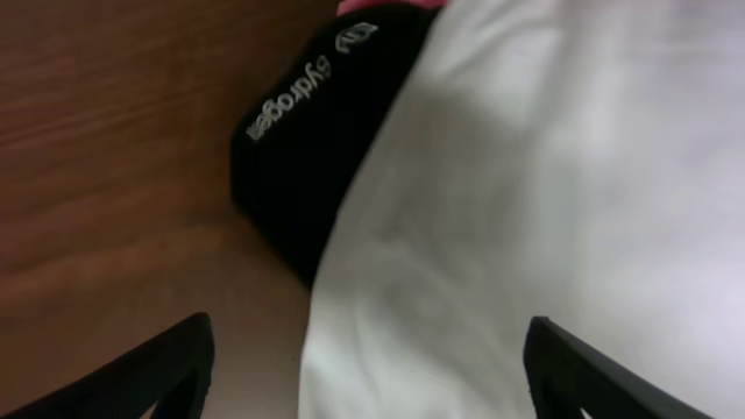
To centre the cloth at x=544, y=201 in the shot, which way should the camera pan, right or left? -> right
If the cloth at x=544, y=201 were nudged away from the picture's centre line, which way would it travel, left or right? -> right
